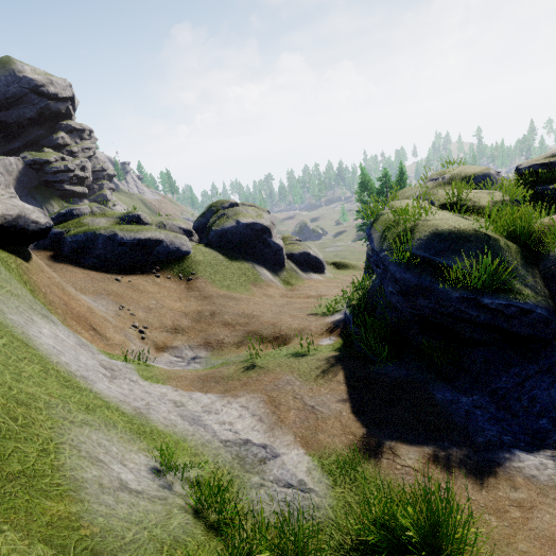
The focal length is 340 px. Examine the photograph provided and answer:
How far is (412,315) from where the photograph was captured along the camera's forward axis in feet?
27.0

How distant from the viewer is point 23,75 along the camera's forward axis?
48.5 meters

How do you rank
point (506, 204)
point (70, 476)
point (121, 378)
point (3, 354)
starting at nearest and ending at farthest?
point (70, 476)
point (3, 354)
point (121, 378)
point (506, 204)

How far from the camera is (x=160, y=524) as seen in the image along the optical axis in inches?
164

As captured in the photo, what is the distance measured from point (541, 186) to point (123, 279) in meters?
18.9

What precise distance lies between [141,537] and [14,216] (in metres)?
9.02

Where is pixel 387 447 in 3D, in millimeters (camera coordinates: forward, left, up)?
(5759, -1771, -2753)

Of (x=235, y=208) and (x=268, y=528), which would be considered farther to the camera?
(x=235, y=208)

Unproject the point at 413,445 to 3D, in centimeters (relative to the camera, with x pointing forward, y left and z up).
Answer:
(576, -218, -271)

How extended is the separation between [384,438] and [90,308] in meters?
10.1

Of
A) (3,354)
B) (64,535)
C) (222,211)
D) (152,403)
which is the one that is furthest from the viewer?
(222,211)

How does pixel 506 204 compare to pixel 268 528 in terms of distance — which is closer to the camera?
pixel 268 528

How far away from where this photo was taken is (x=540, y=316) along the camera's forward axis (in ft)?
21.1

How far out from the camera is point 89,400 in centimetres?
541

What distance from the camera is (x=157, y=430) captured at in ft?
20.5

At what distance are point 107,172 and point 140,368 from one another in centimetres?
7116

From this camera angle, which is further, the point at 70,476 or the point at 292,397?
the point at 292,397

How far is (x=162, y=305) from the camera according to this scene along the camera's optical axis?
1563cm

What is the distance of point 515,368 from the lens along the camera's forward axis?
677cm

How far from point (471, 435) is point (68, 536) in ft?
18.9

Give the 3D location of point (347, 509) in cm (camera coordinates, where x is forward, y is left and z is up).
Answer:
(482, -93, -316)

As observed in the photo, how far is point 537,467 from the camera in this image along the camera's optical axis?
508cm

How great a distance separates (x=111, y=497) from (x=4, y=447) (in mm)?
1336
